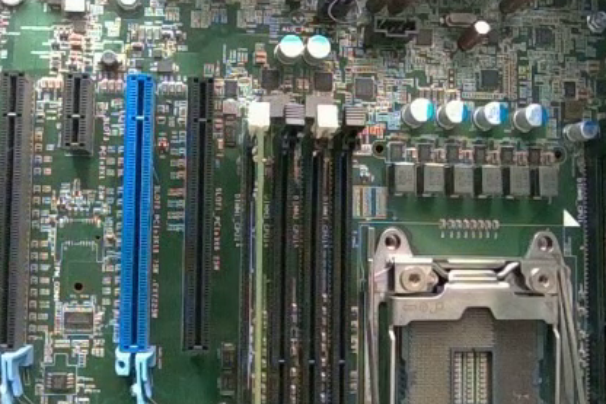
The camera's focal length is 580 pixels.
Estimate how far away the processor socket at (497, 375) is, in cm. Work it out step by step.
Physical size ≈ 7.7 cm
Opposite edges: (361, 372), (575, 378)
Size in pixels = sqrt((575 - 361)^2 + (378 - 372)^2) = 214 px
Distance from the camera = focal length * physical size / size in pixels = 580 * 7.7 / 214 = 20.9 cm
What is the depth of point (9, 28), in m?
0.195
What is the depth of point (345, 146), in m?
0.192
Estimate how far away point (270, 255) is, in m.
0.195
